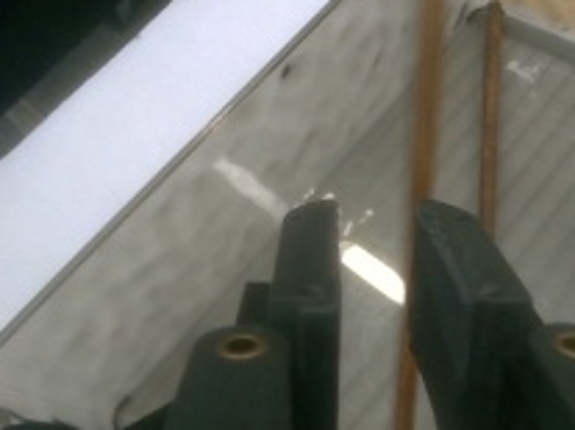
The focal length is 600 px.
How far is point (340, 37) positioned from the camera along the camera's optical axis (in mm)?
229

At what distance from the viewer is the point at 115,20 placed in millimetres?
1330

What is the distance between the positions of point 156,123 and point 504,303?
27.2 centimetres

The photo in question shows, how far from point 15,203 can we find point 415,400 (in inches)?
8.87

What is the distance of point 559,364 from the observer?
0.07 metres

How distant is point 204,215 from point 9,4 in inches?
43.57

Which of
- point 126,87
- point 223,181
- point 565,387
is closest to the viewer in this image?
point 565,387

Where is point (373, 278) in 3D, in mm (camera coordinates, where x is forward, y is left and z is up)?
(241, -35, -26)

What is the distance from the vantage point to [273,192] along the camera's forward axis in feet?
0.83

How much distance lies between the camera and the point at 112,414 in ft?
0.80

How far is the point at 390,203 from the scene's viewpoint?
25.4 cm

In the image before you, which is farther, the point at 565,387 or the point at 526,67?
the point at 526,67

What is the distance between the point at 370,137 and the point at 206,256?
0.304 ft

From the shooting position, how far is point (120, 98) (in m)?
0.34

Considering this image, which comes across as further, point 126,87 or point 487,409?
point 126,87

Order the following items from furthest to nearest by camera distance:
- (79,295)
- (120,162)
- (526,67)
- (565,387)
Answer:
(120,162)
(526,67)
(79,295)
(565,387)

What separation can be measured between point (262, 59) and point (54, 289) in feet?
0.59

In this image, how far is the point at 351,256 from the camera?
248 mm

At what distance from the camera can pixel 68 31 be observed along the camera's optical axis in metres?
1.27

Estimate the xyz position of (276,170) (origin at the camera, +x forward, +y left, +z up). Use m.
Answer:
(0.245, 0.004, 0.018)

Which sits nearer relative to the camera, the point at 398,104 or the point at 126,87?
the point at 398,104

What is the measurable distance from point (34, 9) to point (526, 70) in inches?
45.07

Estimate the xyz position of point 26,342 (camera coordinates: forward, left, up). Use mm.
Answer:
(193, 82, -40)
